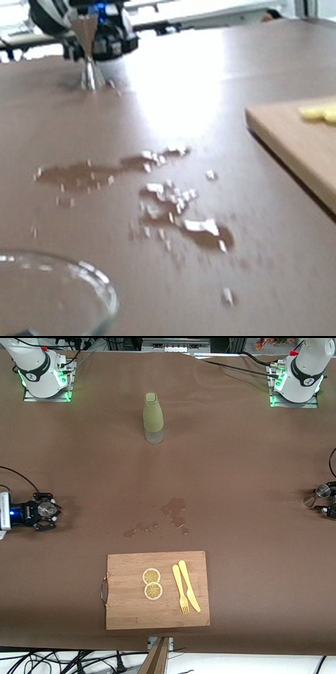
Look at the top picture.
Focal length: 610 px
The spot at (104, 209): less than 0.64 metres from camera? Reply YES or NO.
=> YES.
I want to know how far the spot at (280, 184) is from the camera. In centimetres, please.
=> That's 45.7 centimetres.
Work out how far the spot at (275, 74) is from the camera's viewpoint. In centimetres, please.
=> The spot at (275, 74) sits about 90.1 centimetres away.
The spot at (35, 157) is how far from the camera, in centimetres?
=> Approximately 59.8 centimetres.
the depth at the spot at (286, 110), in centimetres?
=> Approximately 59.6 centimetres.
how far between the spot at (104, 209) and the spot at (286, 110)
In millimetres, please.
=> Straight line: 236 millimetres.
